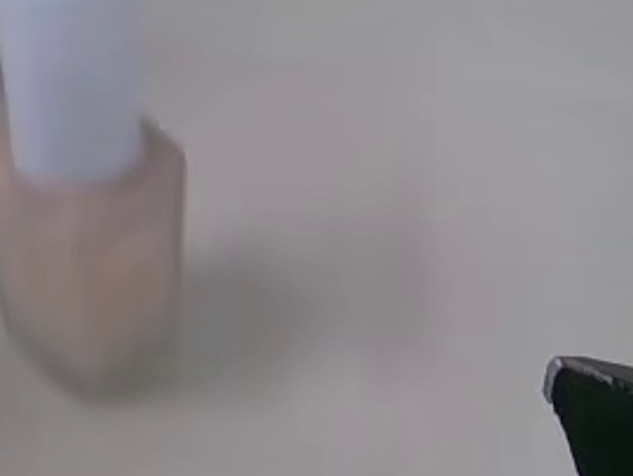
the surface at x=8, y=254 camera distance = 192 millimeters.
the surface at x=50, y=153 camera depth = 167 millimeters.
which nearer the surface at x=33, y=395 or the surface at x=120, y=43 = The surface at x=120, y=43.
